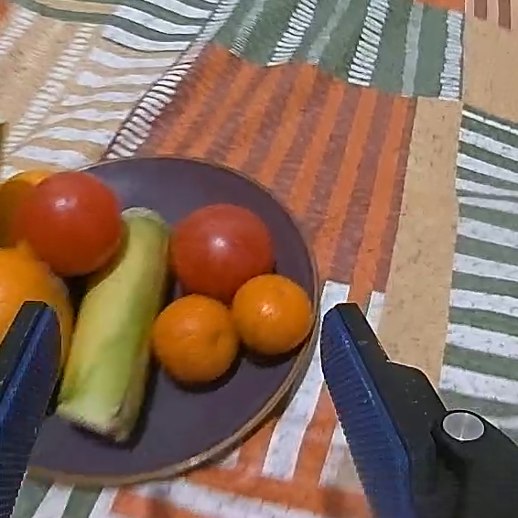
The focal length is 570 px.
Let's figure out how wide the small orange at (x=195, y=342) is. 1.4 inches.
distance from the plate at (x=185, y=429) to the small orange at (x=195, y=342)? 1.5 inches.
